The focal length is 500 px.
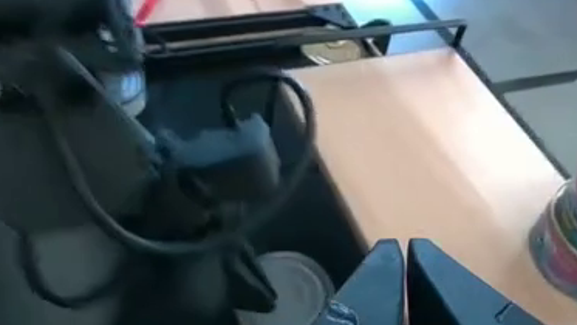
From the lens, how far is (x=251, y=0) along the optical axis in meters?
0.799

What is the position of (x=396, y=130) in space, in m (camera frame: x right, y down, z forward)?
(0.094, -0.027, 0.431)

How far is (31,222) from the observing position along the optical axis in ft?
0.775

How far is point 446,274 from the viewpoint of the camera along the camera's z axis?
0.271ft

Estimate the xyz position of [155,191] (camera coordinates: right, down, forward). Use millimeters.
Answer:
(-77, 17, 315)

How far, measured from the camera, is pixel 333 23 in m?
0.762

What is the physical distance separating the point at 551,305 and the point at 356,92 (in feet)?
0.799

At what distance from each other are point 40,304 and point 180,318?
117 mm

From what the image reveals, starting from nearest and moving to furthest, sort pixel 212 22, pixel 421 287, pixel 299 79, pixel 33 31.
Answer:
pixel 421 287 → pixel 33 31 → pixel 299 79 → pixel 212 22

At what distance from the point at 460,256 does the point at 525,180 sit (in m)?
0.108

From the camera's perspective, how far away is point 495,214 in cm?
38.0

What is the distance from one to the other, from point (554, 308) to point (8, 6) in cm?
37.4

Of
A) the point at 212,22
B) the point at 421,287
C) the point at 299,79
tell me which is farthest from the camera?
the point at 212,22

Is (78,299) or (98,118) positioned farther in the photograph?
(78,299)

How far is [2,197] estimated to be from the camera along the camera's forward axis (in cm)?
23.1

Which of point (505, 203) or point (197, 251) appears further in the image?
point (505, 203)

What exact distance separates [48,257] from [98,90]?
311mm

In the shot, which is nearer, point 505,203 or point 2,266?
point 505,203

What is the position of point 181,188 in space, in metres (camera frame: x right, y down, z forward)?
(-0.063, 0.016, 0.321)

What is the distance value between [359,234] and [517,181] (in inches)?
5.98

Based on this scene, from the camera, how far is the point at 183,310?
1.528 ft

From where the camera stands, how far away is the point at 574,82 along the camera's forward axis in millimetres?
2169

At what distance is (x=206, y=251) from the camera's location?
1.079ft
